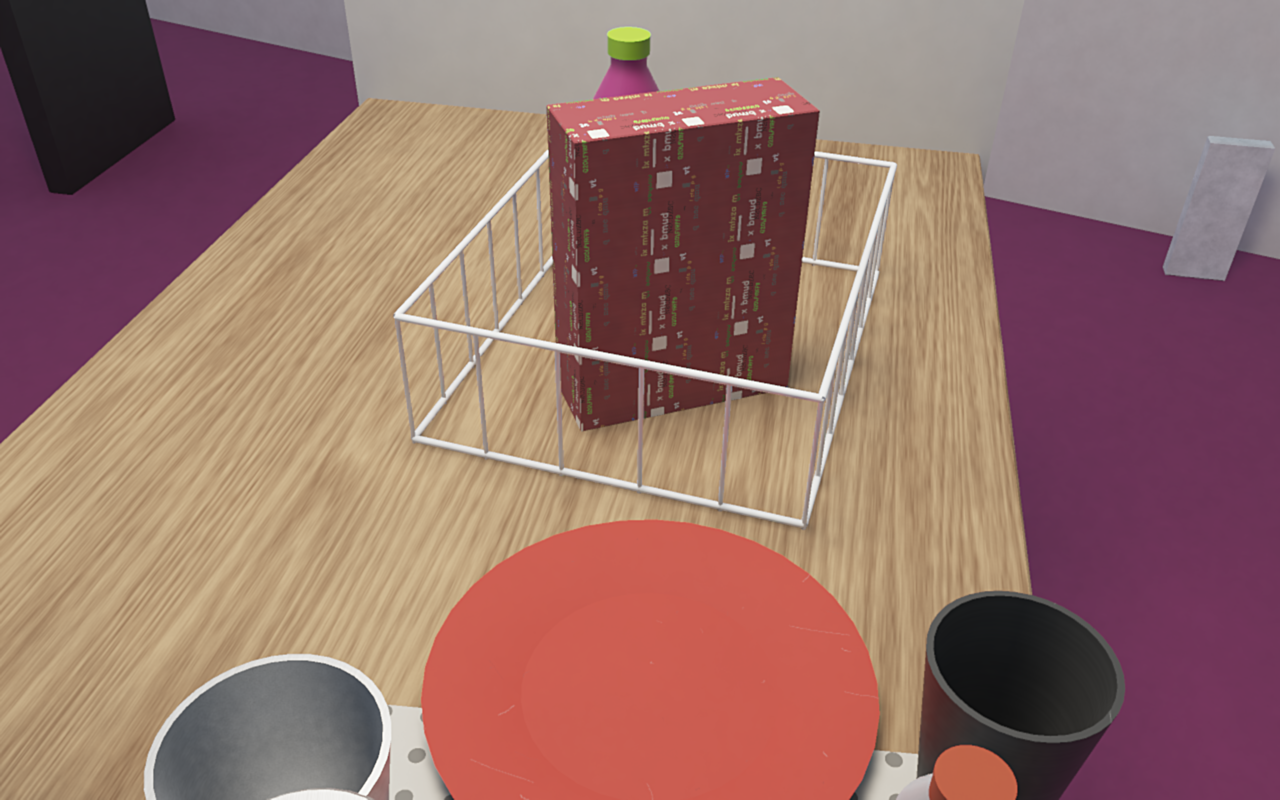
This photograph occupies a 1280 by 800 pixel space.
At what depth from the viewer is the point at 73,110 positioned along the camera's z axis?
9.501ft

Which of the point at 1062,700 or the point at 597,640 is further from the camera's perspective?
the point at 597,640

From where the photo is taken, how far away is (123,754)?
53.9 centimetres

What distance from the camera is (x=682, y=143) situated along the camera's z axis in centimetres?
64.6

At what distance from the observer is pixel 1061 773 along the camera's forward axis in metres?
0.45

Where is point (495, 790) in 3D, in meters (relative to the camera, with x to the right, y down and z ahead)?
(-0.067, 0.182, 0.511)

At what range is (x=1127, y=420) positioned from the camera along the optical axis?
2.21 m

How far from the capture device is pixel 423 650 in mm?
594

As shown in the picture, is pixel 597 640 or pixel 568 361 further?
pixel 568 361

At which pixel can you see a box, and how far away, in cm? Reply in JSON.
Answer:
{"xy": [677, 241], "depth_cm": 68.4}

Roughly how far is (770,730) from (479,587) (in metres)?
0.18

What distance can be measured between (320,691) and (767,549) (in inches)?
10.77

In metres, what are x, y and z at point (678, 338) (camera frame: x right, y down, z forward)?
(0.026, -0.041, 0.729)

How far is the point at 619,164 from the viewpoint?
2.098ft

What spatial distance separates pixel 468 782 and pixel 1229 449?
80.25 inches

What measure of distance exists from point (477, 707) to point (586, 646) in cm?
7.0

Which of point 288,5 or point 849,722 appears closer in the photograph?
point 849,722

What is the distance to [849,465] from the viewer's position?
0.72 metres
